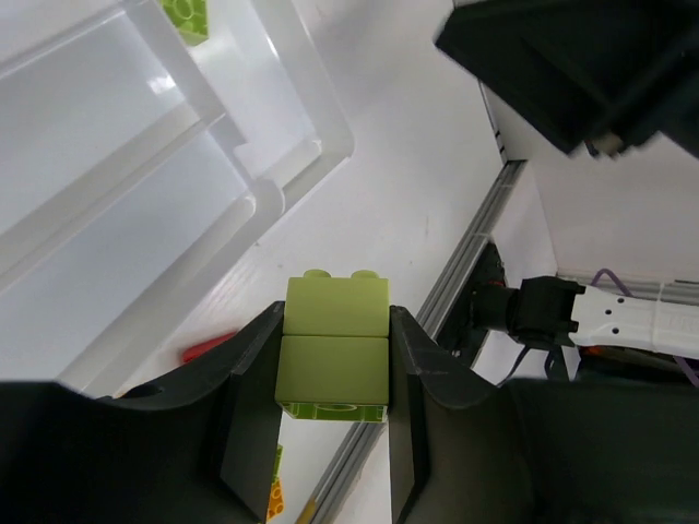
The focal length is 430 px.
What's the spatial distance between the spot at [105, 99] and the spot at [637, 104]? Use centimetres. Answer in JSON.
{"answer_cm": 28.7}
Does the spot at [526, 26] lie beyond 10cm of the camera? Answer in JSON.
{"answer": true}
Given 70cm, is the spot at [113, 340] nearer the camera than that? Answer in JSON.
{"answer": true}
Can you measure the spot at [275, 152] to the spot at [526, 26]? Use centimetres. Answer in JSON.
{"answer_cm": 22.8}
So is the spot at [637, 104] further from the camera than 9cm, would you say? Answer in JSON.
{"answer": true}
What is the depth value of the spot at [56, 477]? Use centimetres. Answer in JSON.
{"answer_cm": 4.0}
